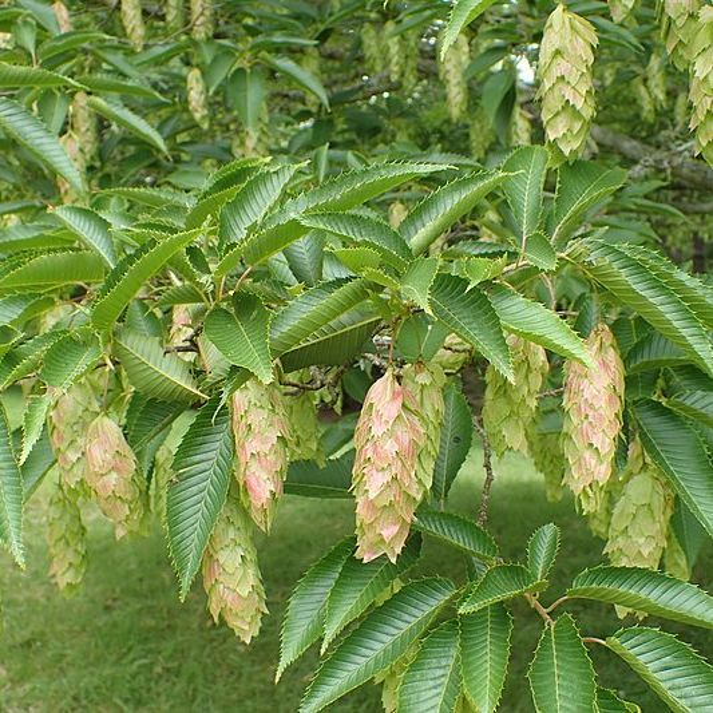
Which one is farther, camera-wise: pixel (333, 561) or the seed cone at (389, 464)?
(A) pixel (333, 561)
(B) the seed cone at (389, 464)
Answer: A
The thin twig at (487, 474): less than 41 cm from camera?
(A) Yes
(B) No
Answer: B
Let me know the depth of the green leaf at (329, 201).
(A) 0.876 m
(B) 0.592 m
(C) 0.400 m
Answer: B
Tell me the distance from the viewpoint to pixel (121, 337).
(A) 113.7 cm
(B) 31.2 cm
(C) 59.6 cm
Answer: C
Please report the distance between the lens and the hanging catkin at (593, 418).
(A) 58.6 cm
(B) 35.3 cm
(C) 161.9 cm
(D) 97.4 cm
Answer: A
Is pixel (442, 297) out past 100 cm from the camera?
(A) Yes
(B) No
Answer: B
